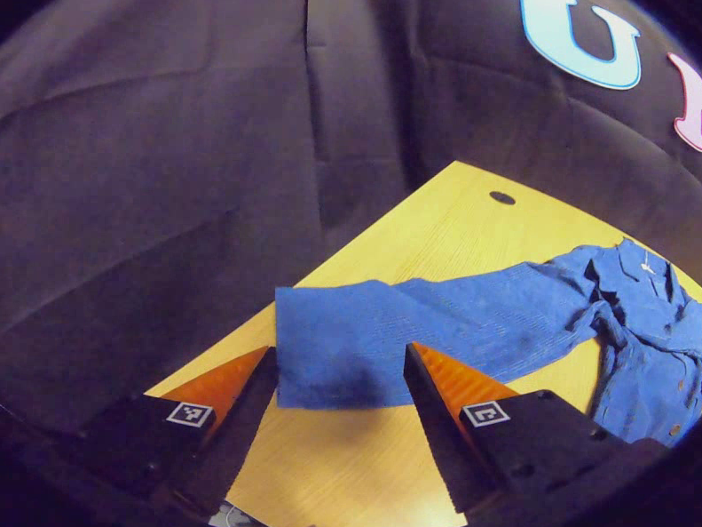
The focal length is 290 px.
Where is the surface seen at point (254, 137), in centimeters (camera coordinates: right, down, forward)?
(-19.1, -28.3, 48.9)

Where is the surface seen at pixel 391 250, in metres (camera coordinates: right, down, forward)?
(0.049, -0.018, 0.334)

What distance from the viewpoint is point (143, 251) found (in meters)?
0.434

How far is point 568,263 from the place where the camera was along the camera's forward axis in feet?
0.974

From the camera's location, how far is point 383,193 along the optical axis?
769mm

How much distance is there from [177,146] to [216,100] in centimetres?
12.0

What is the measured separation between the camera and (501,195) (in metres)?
0.483

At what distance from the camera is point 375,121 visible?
61.2cm

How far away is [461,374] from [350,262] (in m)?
0.215

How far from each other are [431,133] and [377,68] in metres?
0.223

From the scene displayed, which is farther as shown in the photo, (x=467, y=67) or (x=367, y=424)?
(x=467, y=67)

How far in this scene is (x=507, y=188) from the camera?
0.508m

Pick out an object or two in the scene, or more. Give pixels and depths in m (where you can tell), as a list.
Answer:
- yellow wooden tabletop (348, 476)
- crumpled blue cloth garment (481, 325): 0.242 m

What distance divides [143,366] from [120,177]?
49.4cm

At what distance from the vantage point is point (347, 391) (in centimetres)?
19.1

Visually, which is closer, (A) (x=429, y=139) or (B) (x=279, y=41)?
(B) (x=279, y=41)

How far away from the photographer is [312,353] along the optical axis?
8.41 inches

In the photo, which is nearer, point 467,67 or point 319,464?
point 319,464
